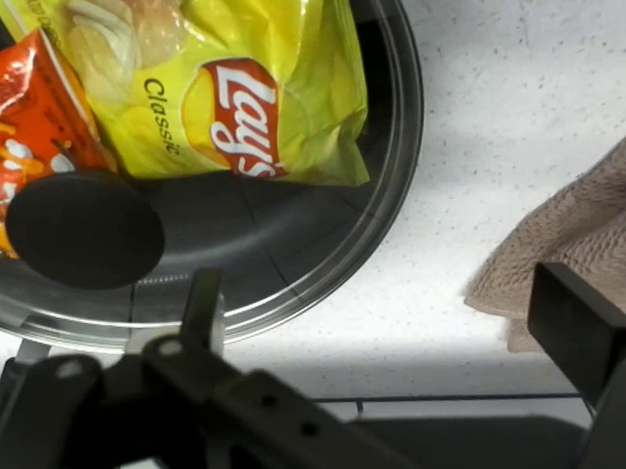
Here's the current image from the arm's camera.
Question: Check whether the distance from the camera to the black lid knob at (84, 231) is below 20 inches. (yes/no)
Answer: Yes.

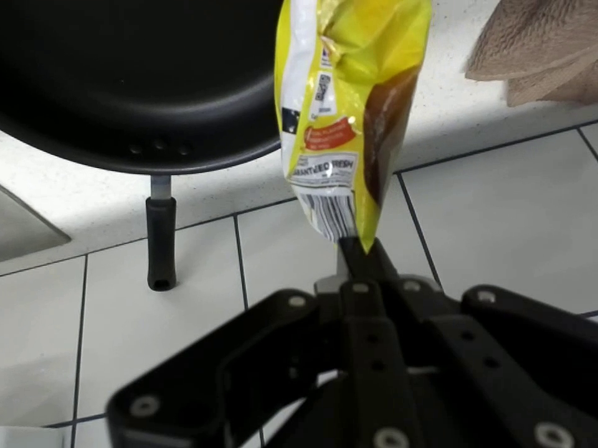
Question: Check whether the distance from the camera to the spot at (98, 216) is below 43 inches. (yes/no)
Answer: Yes.

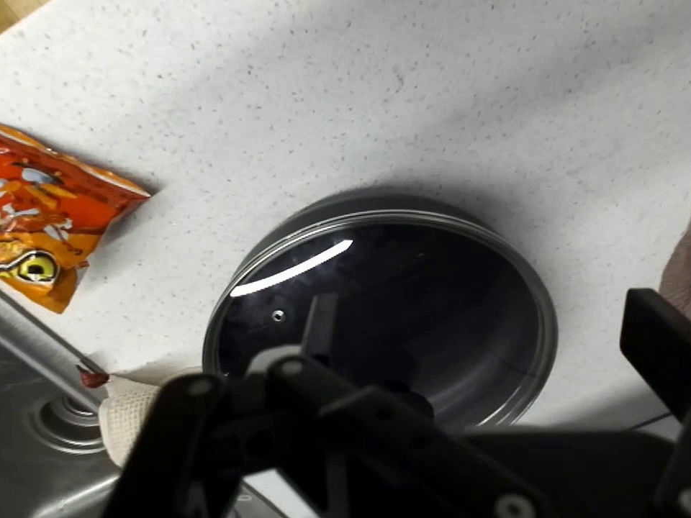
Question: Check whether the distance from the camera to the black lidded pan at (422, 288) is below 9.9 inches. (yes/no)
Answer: No.

